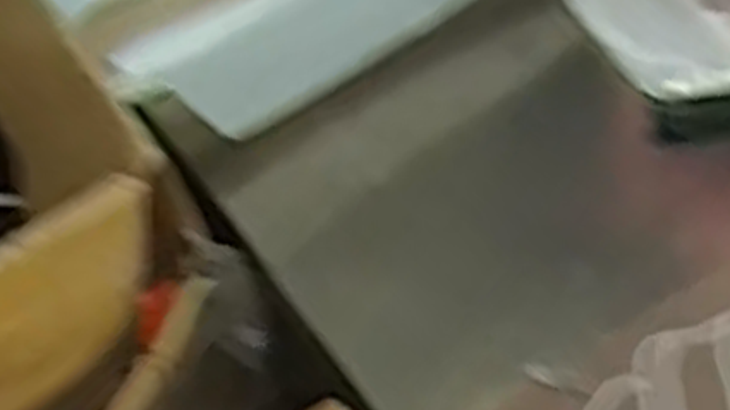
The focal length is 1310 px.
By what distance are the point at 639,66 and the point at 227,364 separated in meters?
0.24

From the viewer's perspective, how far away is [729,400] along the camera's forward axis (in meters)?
0.50

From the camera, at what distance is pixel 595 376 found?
0.52 m

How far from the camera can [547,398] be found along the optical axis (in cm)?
51.3

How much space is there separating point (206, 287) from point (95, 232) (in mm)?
76

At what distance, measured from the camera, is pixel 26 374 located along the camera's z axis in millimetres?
539

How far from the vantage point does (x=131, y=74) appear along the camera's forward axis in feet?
1.91

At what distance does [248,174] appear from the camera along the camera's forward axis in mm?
667

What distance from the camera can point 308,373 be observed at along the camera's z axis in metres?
0.58

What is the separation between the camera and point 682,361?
20.37 inches

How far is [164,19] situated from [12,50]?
2.79 inches

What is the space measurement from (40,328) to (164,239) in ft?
0.28

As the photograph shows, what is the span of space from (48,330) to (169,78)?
0.418ft

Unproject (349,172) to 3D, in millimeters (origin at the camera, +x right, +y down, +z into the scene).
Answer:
(-7, -16, 645)

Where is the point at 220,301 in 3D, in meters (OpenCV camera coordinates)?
(-0.064, 0.043, 0.587)

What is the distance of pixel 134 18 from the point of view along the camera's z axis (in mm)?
593

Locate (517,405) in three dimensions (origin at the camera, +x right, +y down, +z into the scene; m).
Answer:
(0.060, 0.079, 0.513)
